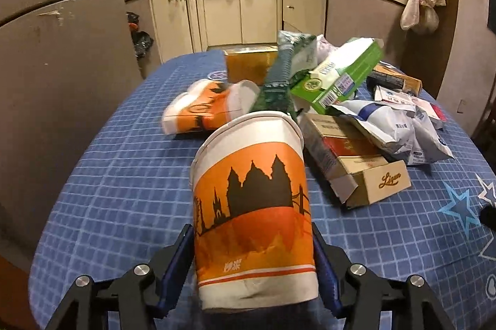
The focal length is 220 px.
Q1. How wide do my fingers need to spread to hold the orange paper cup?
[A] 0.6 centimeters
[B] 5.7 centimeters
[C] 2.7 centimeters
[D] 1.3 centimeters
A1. B

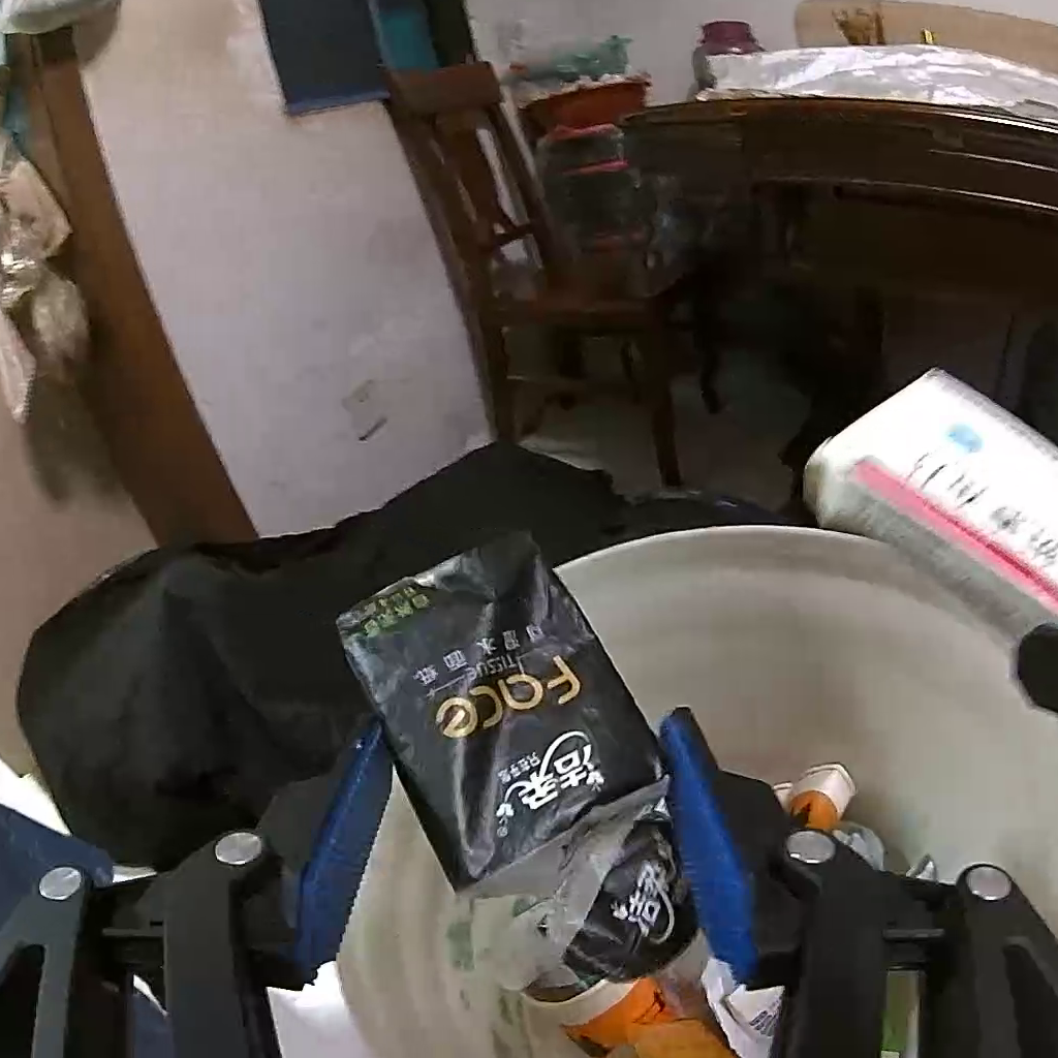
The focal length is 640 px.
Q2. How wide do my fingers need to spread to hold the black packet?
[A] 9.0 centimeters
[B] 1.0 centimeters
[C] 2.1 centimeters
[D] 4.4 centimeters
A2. D

